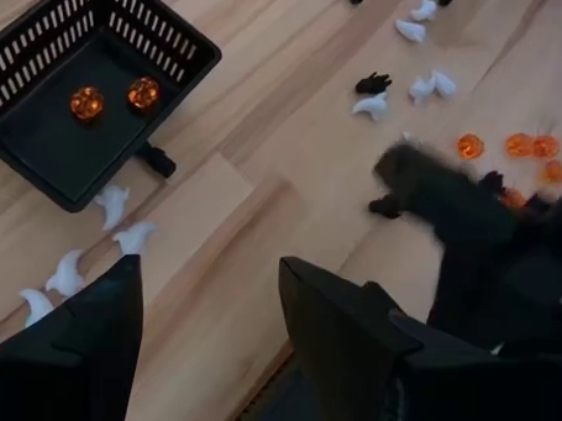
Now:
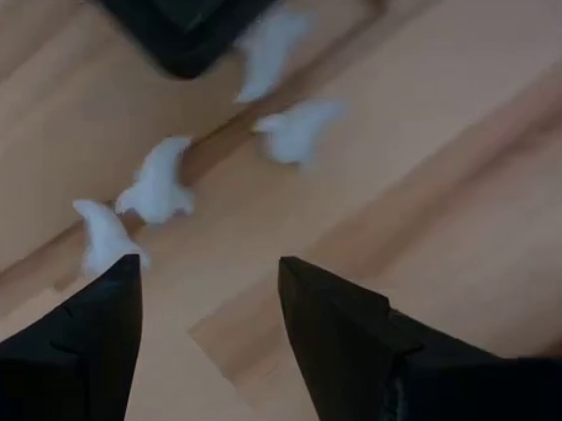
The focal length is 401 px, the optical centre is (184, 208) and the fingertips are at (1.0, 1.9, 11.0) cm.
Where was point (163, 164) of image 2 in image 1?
[70, 261]
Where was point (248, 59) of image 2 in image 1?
[105, 209]
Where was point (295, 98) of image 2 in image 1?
[132, 223]
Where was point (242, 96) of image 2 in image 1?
[105, 227]
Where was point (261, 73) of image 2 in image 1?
[113, 215]
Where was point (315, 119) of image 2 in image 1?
[143, 230]
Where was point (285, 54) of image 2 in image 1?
[124, 205]
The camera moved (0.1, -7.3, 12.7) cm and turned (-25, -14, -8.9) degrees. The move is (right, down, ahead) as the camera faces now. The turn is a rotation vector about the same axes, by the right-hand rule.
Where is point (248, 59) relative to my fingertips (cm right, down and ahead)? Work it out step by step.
In image 1: (105, 209)
Lens distortion: small
With the camera's turn undone = (105, 209) rotated by (25, 14, 8.9) degrees = (218, 18)
Parallax in y = 18 − 59 = -41 px
Pixels from centre = 18 − 208 = -190 px
Depth = (focal length × move down − pixels from centre × move ahead) / parallax = (401 × (-7.3) − (-190) × 12.7) / (-41) = (-2927.3 − (-2413)) / (-41) = -514.3 / (-41) = 12.5 cm
Right of the camera = (x − centre x) × depth / focal length = (248 − 184) × 12.5 / 401 = 2.0 cm
Down from the camera = (y − centre y) × depth / focal length = (59 − 208) × 12.5 / 401 = -4.6 cm
From the fingertips = (right, down, depth) − fingertips = (2.0, -4.6, 12.5) − (1.0, 1.9, 11.0) = (1.0, -6.5, 1.5) cm
Between the fingers? no
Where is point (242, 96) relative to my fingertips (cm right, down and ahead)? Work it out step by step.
In image 1: (105, 227)
Lens distortion: small
With the camera's turn undone = (105, 227) rotated by (25, 14, 8.9) degrees = (215, 39)
Parallax in y = 39 − 96 = -57 px
Pixels from centre = 39 − 208 = -169 px
Depth = (focal length × move down − pixels from centre × move ahead) / parallax = (401 × (-7.3) − (-169) × 12.7) / (-57) = (-2927.3 − (-2146.3)) / (-57) = -781 / (-57) = 13.7 cm
Right of the camera = (x − centre x) × depth / focal length = (242 − 184) × 13.7 / 401 = 2.0 cm
Down from the camera = (y − centre y) × depth / focal length = (96 − 208) × 13.7 / 401 = -3.8 cm
From the fingertips = (right, down, depth) − fingertips = (2.0, -3.8, 13.7) − (1.0, 1.9, 11.0) = (1.0, -5.7, 2.7) cm
Between the fingers? no
